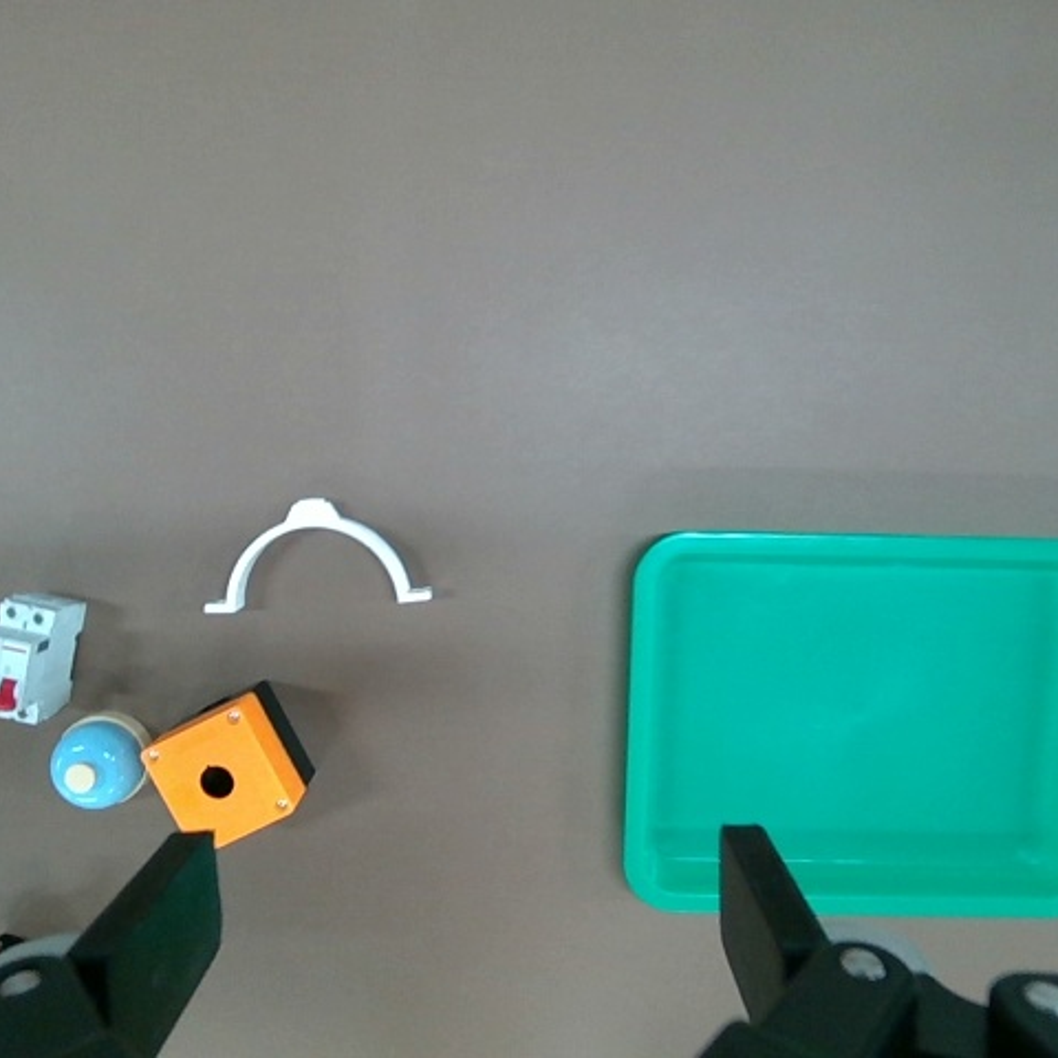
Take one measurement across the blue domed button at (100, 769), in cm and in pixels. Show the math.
Physical size ≈ 6.1 cm
Edge pixels: (100, 715), (100, 807)
Apparent size = 807 - 715 = 92 px
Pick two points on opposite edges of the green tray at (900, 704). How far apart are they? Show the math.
Physical size ≈ 26.1 cm
Edge pixels: (872, 912), (881, 535)
Apparent size = √((881 - 872)² + (912 - 535)²) = 377 px
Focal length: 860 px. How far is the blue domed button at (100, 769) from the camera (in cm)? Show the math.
Depth = focal length · physical size / apparent size = 860 · 6.1 / 92 = 57.0 cm
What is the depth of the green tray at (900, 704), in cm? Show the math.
Depth = focal length · physical size / apparent size = 860 · 26.1 / 377 = 59.5 cm
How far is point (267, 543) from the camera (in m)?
0.569
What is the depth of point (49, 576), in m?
0.583
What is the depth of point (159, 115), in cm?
55.0
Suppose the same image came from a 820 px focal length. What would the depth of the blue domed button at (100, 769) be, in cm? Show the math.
Depth = focal length · physical size / apparent size = 820 · 6.1 / 92 = 54.4 cm
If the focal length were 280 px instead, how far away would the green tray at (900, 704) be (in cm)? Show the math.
Depth = focal length · physical size / apparent size = 280 · 26.1 / 377 = 19.4 cm
